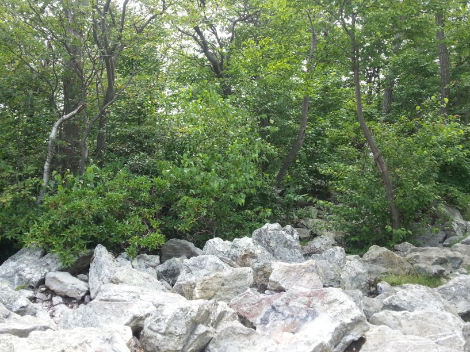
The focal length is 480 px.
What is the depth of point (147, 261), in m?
5.908
